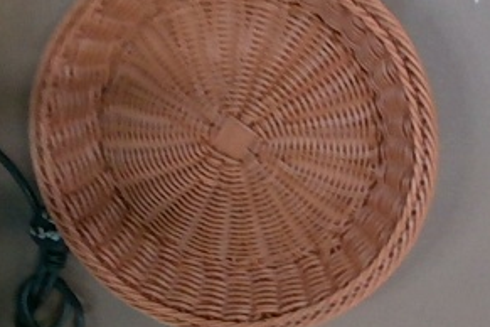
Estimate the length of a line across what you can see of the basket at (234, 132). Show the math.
Physical size ~ 29.0 cm
Edges: (31, 135), (436, 135)
Size in pixels = 436 - 31 = 405 px
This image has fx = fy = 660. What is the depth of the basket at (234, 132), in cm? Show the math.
Depth = focal length * physical size / size in pixels = 660 * 29.0 / 405 = 47.3 cm
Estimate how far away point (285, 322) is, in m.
0.48
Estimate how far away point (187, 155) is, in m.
0.51
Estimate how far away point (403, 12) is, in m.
0.47
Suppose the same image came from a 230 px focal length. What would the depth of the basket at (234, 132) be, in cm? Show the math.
Depth = focal length * physical size / size in pixels = 230 * 29.0 / 405 = 16.5 cm
